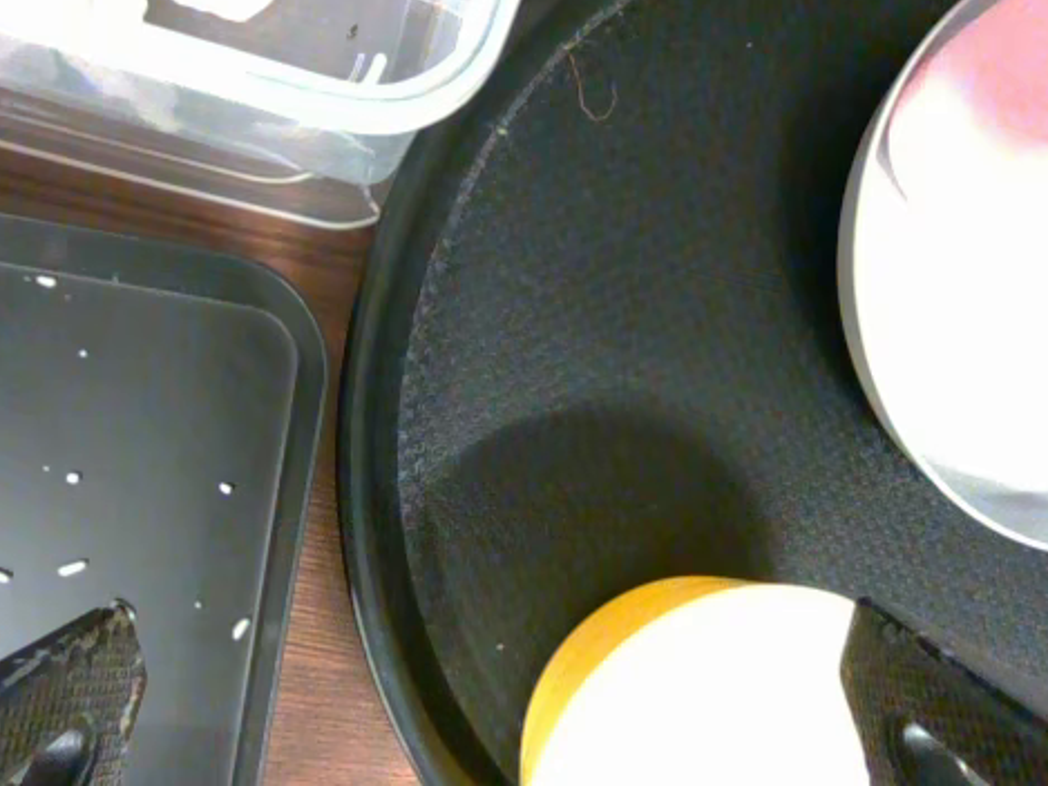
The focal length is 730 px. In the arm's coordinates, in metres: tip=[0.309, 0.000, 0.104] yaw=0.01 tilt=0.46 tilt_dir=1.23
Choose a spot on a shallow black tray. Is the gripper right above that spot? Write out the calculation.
Shallow black tray: at (175, 414)
Where the gripper would land: (427, 493)
Error right in the picture ≈ -0.068 m
Error up in the picture ≈ 0.023 m
Picture right, in the arm's axes = (cos(yaw), sin(yaw)) = (cos(0.01), sin(0.01)) = (1.000, 0.010)
Picture up, in the arm's axes = (-sin(yaw), cos(yaw)) = (-0.010, 1.000)
Move = error right · picture right + error up · picture up = -0.068 · (1.000, 0.010) + 0.023 · (-0.010, 1.000) = (-0.068, 0.022) m
Target = tip + move = (0.309, 0.000) + (-0.068, 0.022) = (0.241, 0.022) m
Length of the move = √((-0.068)² + 0.022²) = 0.071 m
Lined up (within 0.02 m)? 0.071 ≥ 0.02, so no
